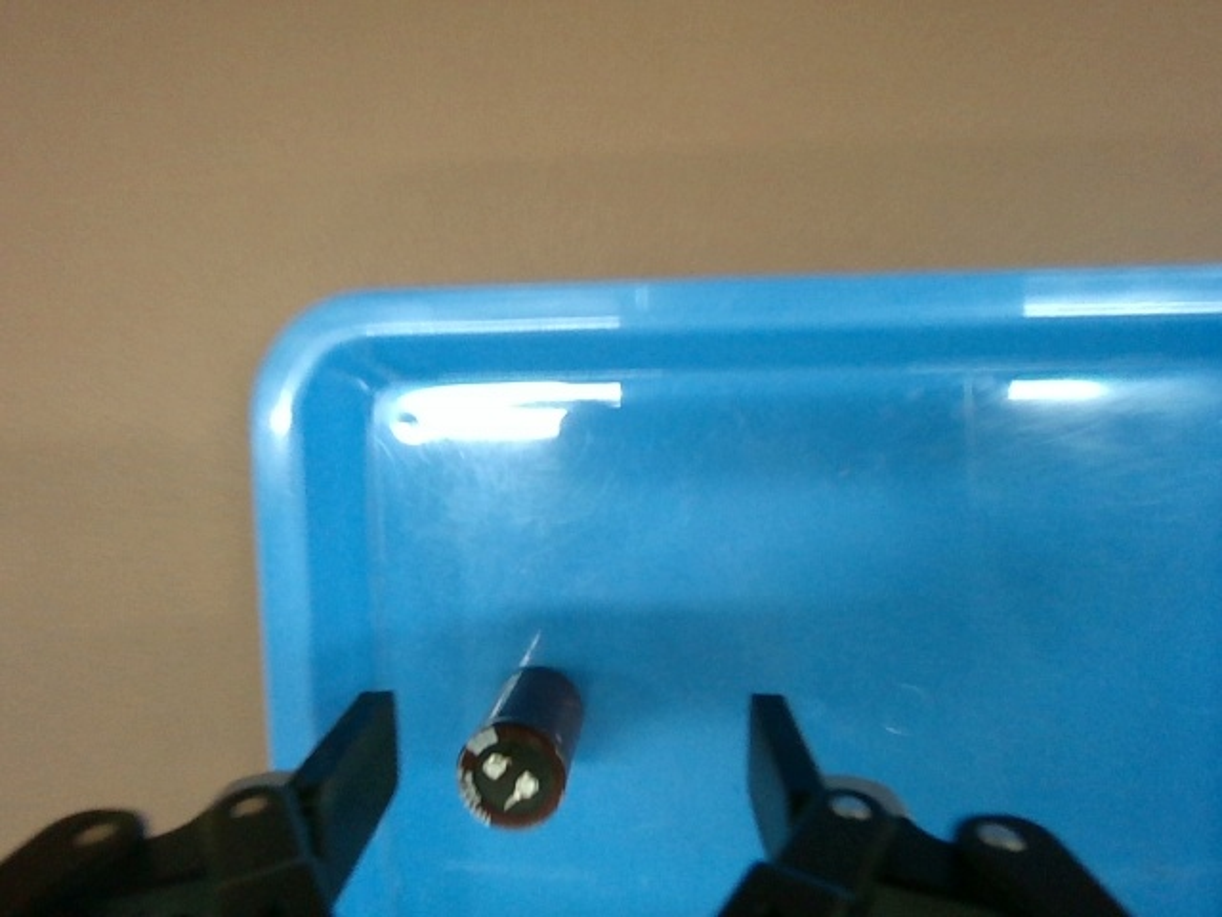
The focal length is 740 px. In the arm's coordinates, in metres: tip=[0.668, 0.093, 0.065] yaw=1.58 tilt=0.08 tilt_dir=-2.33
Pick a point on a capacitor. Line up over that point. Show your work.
Capacitor: pixel (516, 759)
Where the gripper would land: (598, 654)
Gap right in the picture ≈ -0.016 m
Gap up in the picture ≈ -0.012 m
Picture right, in the arm's axes = (cos(yaw), sin(yaw)) = (cos(1.58), sin(1.58)) = (-0.009, 1.000)
Picture up, in the arm's axes = (-sin(yaw), cos(yaw)) = (-1.000, -0.009)
Move = gap right * picture right + gap up * picture up = -0.016 * (-0.009, 1.000) + (-0.012) * (-1.000, -0.009) = (0.012, -0.016) m
Goal = tip + move = (0.668, 0.093) + (0.012, -0.016) = (0.680, 0.077) m
Distance to move = sqrt(0.012^2 + (-0.016)^2) = 0.02000 m
Lined up to begin with (within 0.02 m)? 0.02000 >= 0.02, so no
